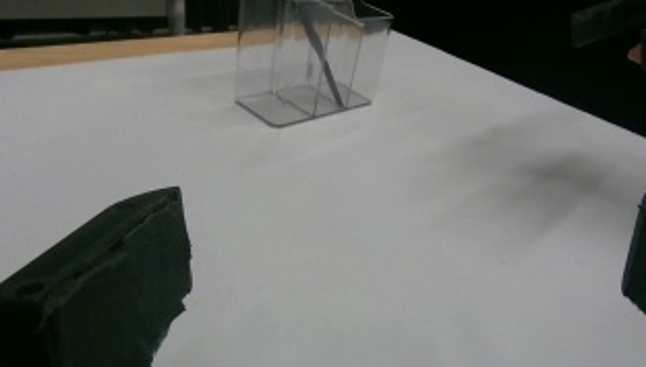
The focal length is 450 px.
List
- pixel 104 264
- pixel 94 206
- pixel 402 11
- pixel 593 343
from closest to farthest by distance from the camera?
pixel 104 264 < pixel 593 343 < pixel 94 206 < pixel 402 11

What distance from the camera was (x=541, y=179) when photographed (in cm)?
37.7

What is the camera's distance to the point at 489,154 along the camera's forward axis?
15.78 inches

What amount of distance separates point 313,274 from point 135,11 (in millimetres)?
1760

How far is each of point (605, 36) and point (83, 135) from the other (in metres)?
0.384

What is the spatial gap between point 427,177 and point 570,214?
11.7 centimetres

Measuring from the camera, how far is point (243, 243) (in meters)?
0.254

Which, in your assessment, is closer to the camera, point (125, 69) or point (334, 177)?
point (334, 177)

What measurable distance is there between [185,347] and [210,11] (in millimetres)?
2338

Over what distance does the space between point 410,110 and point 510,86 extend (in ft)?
0.707

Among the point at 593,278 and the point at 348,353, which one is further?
the point at 593,278

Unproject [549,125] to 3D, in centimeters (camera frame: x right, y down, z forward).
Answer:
(25.8, -6.6, 49.0)

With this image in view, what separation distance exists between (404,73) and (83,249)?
0.513 metres

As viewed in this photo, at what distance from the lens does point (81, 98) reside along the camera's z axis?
1.185 ft

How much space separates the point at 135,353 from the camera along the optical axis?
76 mm

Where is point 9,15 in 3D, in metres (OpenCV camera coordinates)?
(-0.970, -0.522, 1.498)

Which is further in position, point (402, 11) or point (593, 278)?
point (402, 11)

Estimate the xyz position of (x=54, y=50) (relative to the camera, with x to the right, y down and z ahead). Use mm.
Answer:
(-266, -132, 475)

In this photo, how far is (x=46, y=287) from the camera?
0.062 metres

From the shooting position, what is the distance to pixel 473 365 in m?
0.207

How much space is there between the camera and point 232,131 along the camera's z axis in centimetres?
35.8

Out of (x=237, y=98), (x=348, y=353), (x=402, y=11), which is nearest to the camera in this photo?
(x=348, y=353)

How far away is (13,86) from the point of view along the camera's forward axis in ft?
1.181
